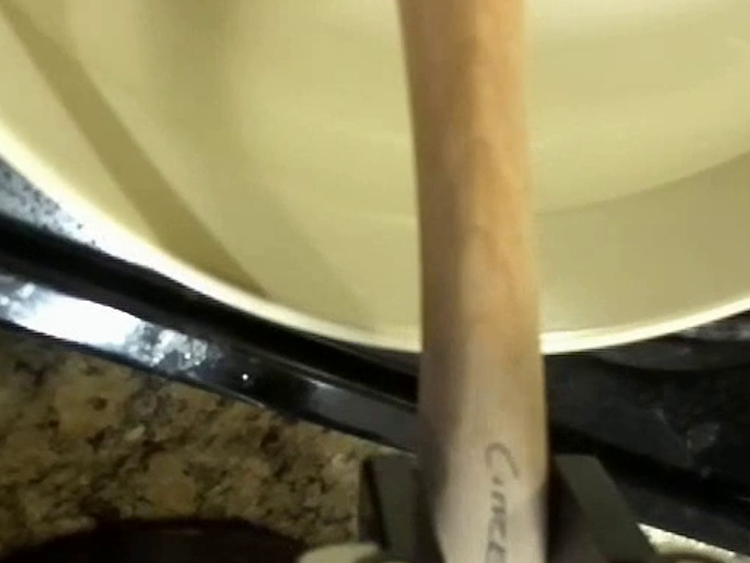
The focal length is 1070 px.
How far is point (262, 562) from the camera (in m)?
0.379
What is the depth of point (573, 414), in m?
0.340
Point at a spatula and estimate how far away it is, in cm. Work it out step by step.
Pixel: (475, 204)
Opposite edges: (422, 310), (538, 302)
Apparent size = √((538 - 422)² + (310 - 302)²) = 116 px
Physical size ≈ 1.7 cm
Depth = focal length · physical size / apparent size = 1070 · 1.7 / 116 = 15.7 cm
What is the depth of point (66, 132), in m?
0.152
